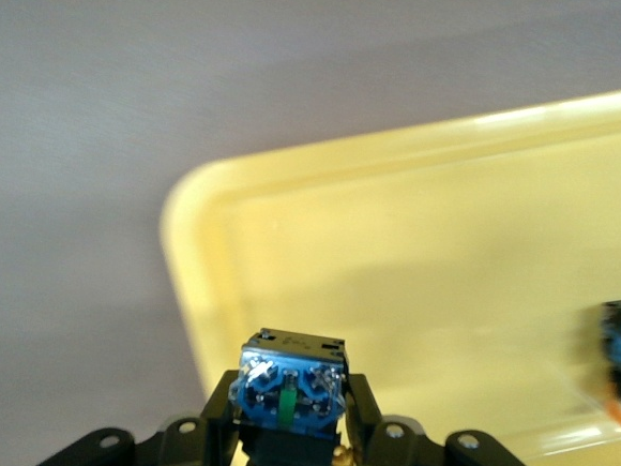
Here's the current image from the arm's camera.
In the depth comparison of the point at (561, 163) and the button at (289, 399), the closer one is the button at (289, 399).
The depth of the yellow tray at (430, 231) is 239 mm.
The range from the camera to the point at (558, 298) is 254 mm.
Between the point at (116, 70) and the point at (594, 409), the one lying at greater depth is the point at (594, 409).
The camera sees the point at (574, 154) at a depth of 233 mm.
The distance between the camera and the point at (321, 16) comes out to 212 mm.
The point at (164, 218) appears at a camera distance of 232 mm.
